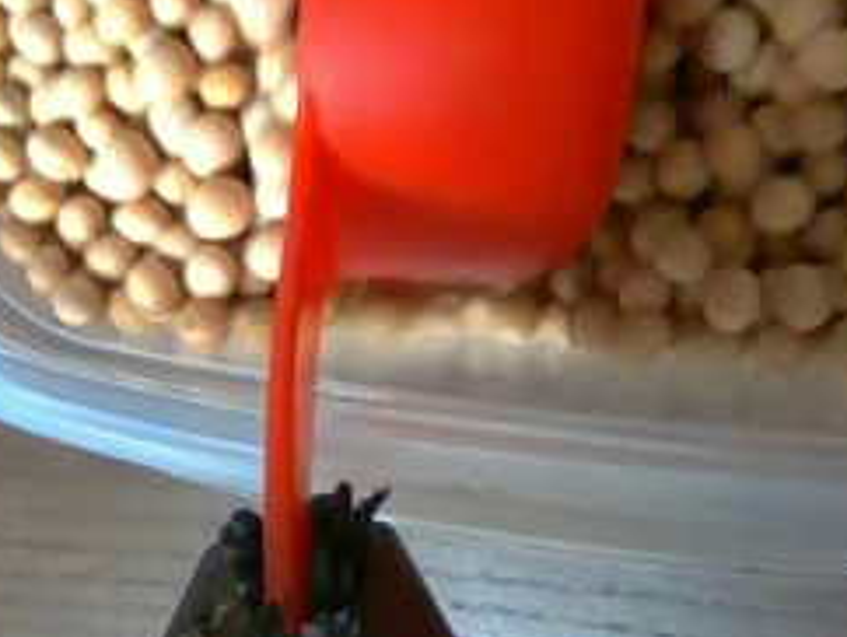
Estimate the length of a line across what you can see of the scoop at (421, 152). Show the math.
Actual size ≈ 3.2 cm
Edges: (294, 141), (614, 170)
Size in pixels = √((614 − 294)² + (170 − 141)²) = 321 px
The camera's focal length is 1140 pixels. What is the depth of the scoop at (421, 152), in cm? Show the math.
Depth = focal length × actual size ÷ size in pixels = 1140 × 3.2 ÷ 321 = 11.4 cm
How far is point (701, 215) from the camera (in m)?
0.123
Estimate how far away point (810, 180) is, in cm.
11.8
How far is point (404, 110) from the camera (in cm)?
10.5
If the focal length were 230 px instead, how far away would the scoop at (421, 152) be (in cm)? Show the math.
Depth = focal length × actual size ÷ size in pixels = 230 × 3.2 ÷ 321 = 2.3 cm
